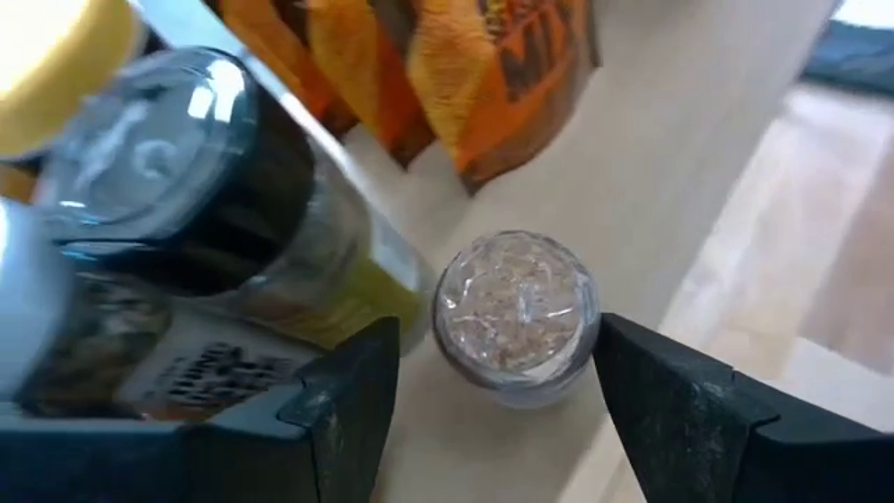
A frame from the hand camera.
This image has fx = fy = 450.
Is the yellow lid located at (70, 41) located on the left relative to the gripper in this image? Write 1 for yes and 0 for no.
1
